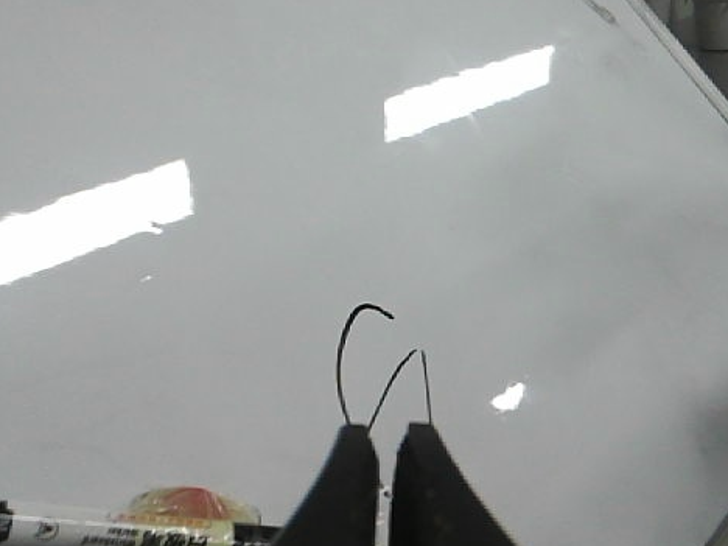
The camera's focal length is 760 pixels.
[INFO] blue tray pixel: not visible
